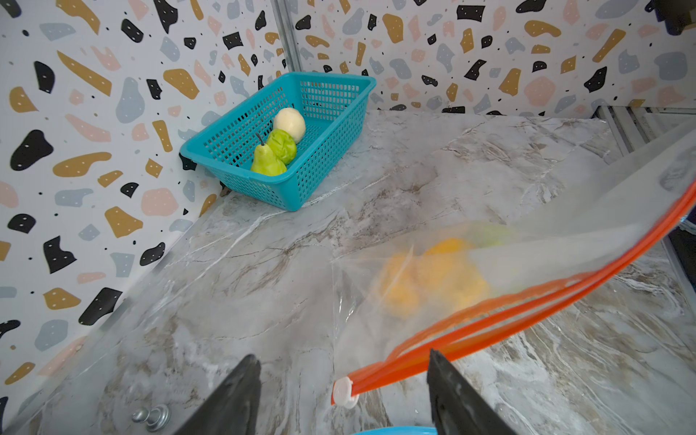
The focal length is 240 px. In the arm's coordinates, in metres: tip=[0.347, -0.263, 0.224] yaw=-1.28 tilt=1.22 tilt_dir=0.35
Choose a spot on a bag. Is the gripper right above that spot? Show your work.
Bag: pixel (400, 305)
Where the gripper would land: (376, 428)
Gap right in the image ≈ 0.042 m
Gap up in the image ≈ 0.120 m
Image right, in the arm's axes = (cos(yaw), sin(yaw)) = (cos(-1.28), sin(-1.28)) = (0.287, -0.958)
Image up, in the arm's axes = (-sin(yaw), cos(yaw)) = (0.958, 0.287)
Move = gap right × image right + gap up × image up = 0.042 × (0.287, -0.958) + 0.120 × (0.958, 0.287) = (0.127, -0.006) m
Target = tip + move = (0.347, -0.263) + (0.127, -0.006) = (0.474, -0.269) m
Length of the move = √(0.127² + (-0.006)²) = 0.127 m
Lined up (within 0.02 m)? 0.127 ≥ 0.02, so no
